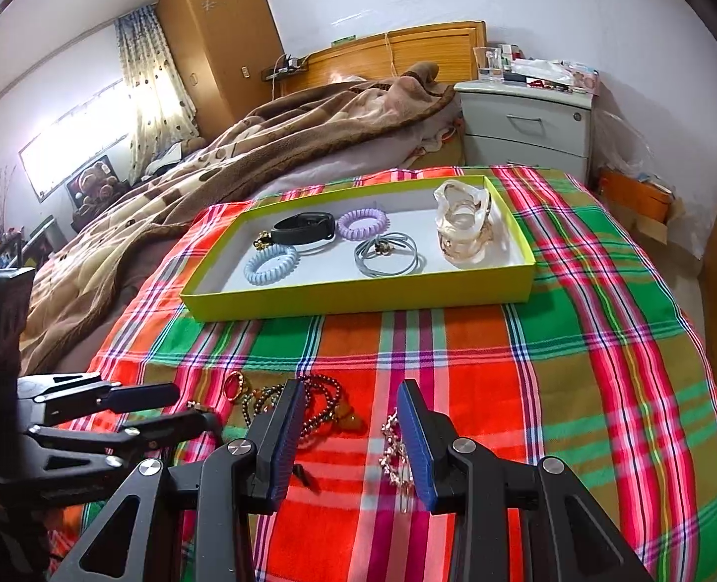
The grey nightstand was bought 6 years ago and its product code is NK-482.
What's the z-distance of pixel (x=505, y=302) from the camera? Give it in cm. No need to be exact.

19

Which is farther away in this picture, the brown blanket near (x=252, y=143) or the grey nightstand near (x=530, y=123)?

brown blanket

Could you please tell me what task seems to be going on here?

Sorting bracelets and hair ties

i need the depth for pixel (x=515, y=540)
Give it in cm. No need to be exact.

9

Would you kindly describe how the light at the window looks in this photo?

The window is very bright and looks washed out by the daylight.

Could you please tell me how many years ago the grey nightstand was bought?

The grey nightstand was bought 6 years ago.

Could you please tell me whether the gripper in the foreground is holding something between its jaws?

No, the gripper's jaws are open and empty.

